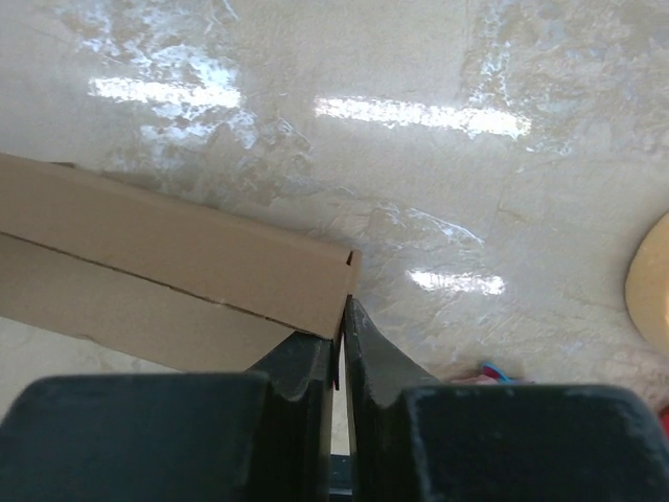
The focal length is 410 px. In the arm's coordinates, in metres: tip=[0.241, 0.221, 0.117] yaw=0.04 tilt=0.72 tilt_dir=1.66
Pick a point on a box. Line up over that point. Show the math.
Box: at (180, 284)
Going straight down, the gripper lands at: (348, 259)
Offset right in the picture ≈ -0.051 m
Offset up in the picture ≈ 0.011 m (measured parallel to the ground, though from here the point appears below the landing spot)
Picture right, in the arm's axes = (cos(yaw), sin(yaw)) = (cos(0.04), sin(0.04)) = (0.999, 0.040)
Picture up, in the arm's axes = (-sin(yaw), cos(yaw)) = (-0.040, 0.999)
Move = offset right × picture right + offset up × picture up = -0.051 × (0.999, 0.040) + 0.011 × (-0.040, 0.999) = (-0.051, 0.009) m
New position = tip + move = (0.241, 0.221) + (-0.051, 0.009) = (0.190, 0.230) m
Length of the move = √((-0.051)² + 0.009²) = 0.052 m
Lined up to begin with (within 0.02 m)? 0.052 ≥ 0.02, so no
